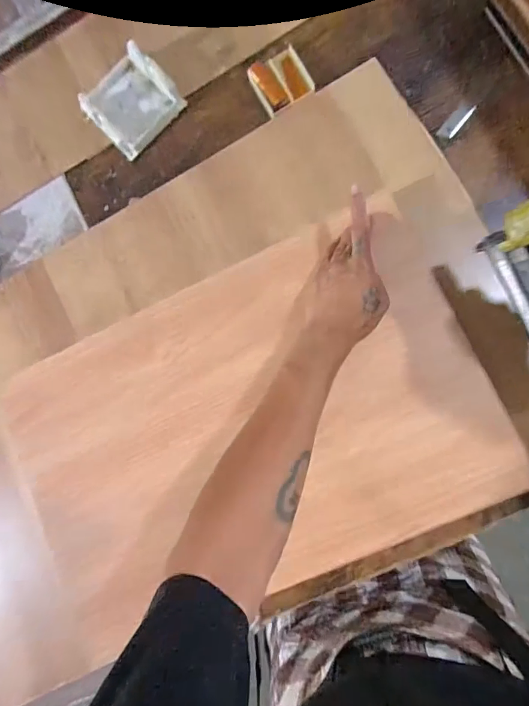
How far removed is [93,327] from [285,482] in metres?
0.38

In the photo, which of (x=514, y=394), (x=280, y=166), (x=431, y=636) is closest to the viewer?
(x=431, y=636)

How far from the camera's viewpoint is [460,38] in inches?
20.96

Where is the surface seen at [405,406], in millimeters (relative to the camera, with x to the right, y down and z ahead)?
(166, 63, 491)

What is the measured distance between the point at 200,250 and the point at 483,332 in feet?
1.25

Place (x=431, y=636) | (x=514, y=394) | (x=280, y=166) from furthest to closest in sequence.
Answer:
(x=280, y=166) → (x=514, y=394) → (x=431, y=636)

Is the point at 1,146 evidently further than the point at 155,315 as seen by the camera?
Yes

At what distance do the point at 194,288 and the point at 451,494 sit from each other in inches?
15.48

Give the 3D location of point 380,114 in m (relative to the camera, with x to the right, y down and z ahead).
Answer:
(0.150, -0.308, 0.537)

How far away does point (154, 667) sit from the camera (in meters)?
0.24

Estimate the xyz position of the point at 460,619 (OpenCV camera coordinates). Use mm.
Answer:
(219, 297, 464)

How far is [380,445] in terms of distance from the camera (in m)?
0.50

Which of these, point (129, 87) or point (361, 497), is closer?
point (361, 497)

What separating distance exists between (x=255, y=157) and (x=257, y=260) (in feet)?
0.52

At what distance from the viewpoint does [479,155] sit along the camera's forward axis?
0.52 meters

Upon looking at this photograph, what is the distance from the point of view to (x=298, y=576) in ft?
1.58

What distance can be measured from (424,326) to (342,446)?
0.17 meters

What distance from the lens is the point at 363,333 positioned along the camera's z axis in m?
0.42

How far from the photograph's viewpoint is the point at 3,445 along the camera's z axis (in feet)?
1.92

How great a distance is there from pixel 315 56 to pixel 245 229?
0.24m

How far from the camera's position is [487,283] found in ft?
1.62

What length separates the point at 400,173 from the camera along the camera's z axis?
537 mm

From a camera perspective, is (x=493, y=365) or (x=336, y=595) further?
(x=336, y=595)
